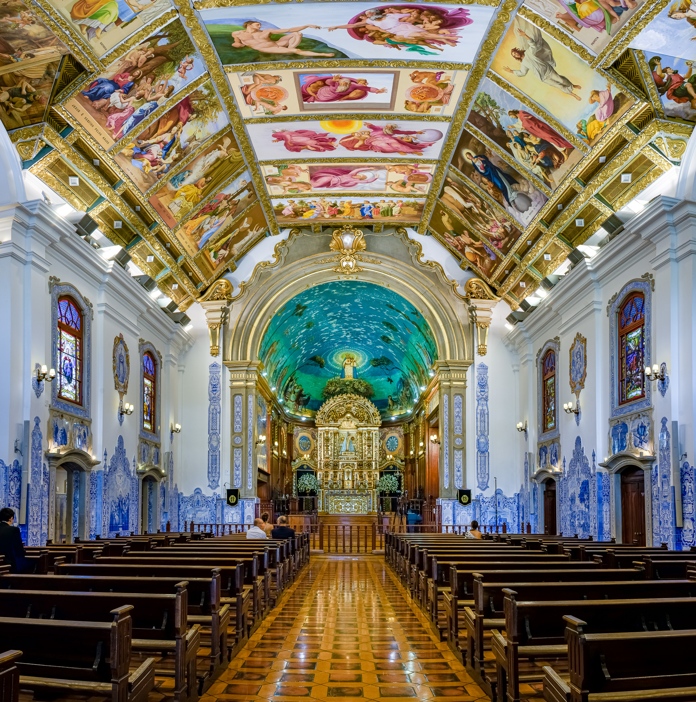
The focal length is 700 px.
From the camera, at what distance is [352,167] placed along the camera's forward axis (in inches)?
805

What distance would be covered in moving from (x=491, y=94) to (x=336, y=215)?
9.23 m

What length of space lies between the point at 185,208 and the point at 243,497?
9.94m

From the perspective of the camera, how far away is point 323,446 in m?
38.6

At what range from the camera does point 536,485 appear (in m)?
21.3

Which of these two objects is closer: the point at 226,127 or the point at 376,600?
the point at 376,600

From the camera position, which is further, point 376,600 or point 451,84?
point 451,84

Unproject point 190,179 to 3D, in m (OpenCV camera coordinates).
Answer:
(-3.98, -4.36, 17.72)

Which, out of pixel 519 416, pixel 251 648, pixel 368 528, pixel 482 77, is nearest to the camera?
pixel 251 648

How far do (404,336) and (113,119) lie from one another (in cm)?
1866

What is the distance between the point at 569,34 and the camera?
12.4 metres

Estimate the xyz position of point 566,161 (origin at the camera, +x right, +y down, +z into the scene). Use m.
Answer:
(4.82, -4.16, 15.41)

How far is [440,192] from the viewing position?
21.3m

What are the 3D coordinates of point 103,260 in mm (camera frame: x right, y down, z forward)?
(-5515, -2035, 15797)

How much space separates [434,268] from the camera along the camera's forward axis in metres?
24.3

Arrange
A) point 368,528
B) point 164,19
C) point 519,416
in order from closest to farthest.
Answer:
1. point 164,19
2. point 519,416
3. point 368,528

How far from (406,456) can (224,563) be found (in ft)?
101

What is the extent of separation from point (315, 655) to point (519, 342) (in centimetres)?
1754

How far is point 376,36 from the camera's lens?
1412 cm

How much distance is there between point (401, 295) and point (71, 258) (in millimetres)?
12873

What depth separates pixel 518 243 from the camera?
19.7 metres

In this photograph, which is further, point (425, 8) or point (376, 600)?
point (425, 8)

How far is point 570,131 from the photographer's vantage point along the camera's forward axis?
14.6 metres
